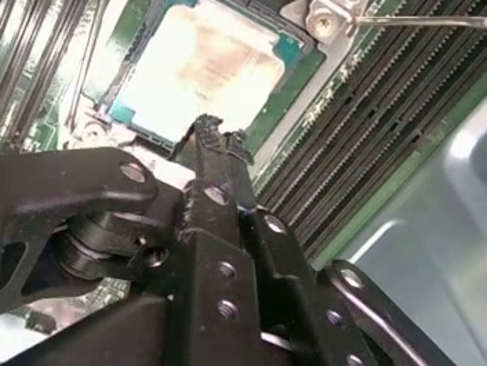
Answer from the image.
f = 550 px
the cpu @ (209,69) width: 4.3 centimeters.
camera range to the cpu @ (209,69): 17.6 centimeters.
depth reading for the thin metal locking lever @ (464,20): 17.0 centimeters.
